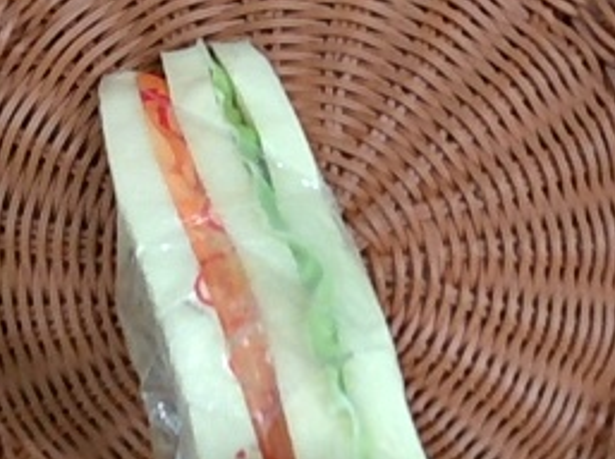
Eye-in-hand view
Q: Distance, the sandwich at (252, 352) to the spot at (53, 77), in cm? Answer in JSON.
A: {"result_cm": 12.1}
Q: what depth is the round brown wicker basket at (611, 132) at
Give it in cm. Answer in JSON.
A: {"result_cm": 28.4}
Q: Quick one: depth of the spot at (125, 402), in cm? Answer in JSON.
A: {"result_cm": 28.3}
